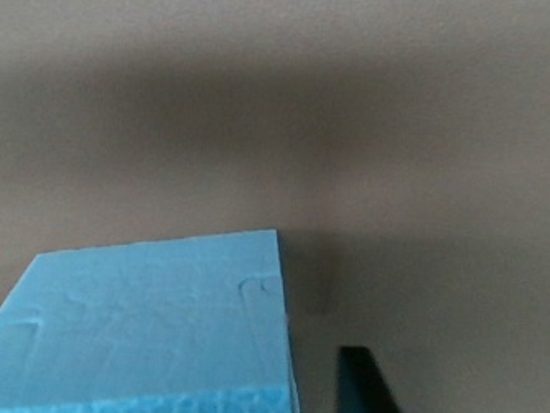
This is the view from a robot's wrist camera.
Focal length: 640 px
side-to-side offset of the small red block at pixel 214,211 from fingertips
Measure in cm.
not in the image
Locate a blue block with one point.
129,382
